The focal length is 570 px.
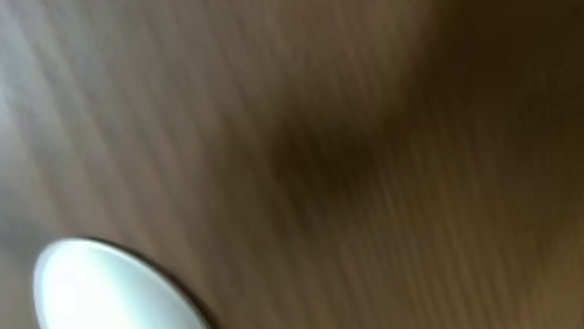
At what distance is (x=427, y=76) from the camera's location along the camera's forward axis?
144 millimetres

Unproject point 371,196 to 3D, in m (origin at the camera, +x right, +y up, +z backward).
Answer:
(0.021, -0.009, -0.150)

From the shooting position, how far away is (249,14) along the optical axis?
134 mm

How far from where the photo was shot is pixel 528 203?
158mm

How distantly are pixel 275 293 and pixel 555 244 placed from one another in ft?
0.276

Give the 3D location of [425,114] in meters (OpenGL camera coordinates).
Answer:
(0.035, 0.013, -0.147)

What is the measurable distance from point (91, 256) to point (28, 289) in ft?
0.060

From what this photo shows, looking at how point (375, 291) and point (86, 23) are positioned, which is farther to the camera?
point (375, 291)

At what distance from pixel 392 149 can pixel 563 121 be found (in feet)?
0.162

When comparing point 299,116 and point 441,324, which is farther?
point 441,324

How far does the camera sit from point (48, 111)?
0.133 m

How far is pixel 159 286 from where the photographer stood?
0.482ft

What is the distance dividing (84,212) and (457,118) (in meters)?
0.097

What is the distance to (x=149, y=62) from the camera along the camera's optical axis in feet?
0.438

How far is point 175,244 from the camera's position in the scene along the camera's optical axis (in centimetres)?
14.6

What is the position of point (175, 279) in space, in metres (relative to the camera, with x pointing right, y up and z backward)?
(-0.030, -0.030, -0.149)

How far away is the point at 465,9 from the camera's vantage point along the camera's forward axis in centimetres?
14.1

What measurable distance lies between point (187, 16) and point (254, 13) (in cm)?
1.5

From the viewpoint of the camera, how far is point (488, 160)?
15.2 centimetres
